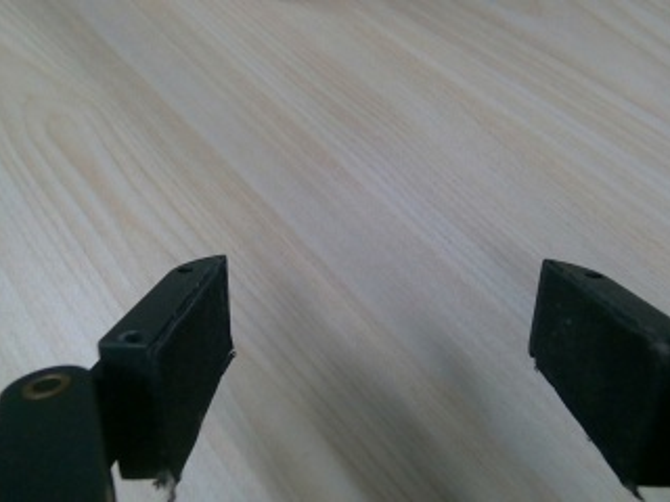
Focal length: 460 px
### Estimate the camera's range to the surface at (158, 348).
6.6 cm, roughly.

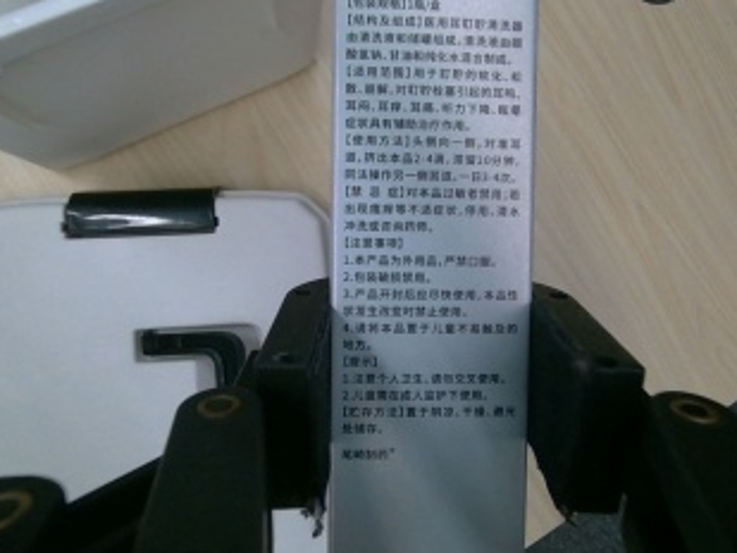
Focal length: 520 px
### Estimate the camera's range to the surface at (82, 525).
6.1 cm, roughly.

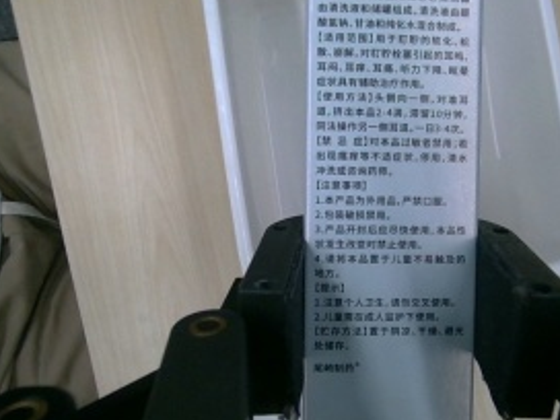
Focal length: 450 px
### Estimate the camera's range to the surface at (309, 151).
9.0 cm, roughly.

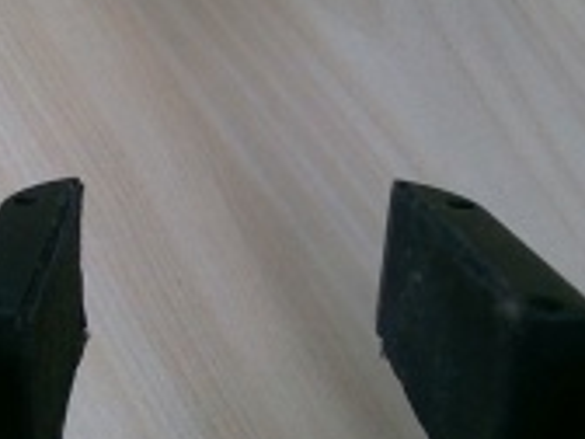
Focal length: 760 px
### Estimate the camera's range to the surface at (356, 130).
20.0 cm, roughly.

